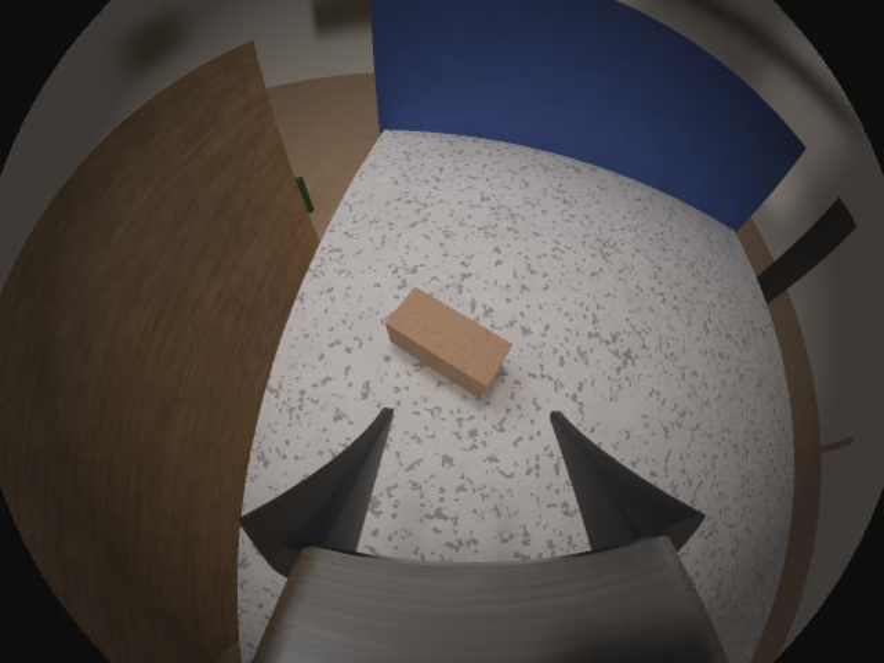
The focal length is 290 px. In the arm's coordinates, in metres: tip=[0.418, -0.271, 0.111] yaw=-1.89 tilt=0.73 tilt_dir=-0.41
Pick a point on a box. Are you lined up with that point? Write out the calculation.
Box: at (446, 341)
Going straight down, the gripper lands at: (448, 438)
Error right in the image ≈ -0.009 m
Error up in the image ≈ 0.090 m
Image right, in the arm's axes = (cos(yaw), sin(yaw)) = (cos(-1.89), sin(-1.89)) = (-0.314, -0.949)
Image up, in the arm's axes = (-sin(yaw), cos(yaw)) = (0.949, -0.314)
Move = error right * image right + error up * image up = -0.009 * (-0.314, -0.949) + 0.090 * (0.949, -0.314) = (0.088, -0.020) m
Goal = tip + move = (0.418, -0.271) + (0.088, -0.020) = (0.506, -0.291) m
Distance to move = sqrt(0.088^2 + (-0.020)^2) = 0.090 m
Lined up (within 0.02 m)? 0.090 >= 0.02, so no
